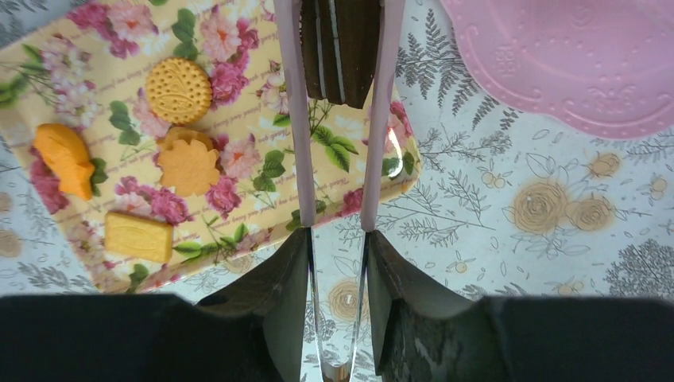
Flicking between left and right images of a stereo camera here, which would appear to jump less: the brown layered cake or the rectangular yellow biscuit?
The rectangular yellow biscuit.

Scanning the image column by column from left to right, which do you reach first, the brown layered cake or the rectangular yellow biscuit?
The rectangular yellow biscuit.

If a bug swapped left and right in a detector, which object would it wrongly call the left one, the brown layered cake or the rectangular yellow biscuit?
The brown layered cake.

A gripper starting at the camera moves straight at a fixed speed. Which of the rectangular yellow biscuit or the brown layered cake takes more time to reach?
The rectangular yellow biscuit.

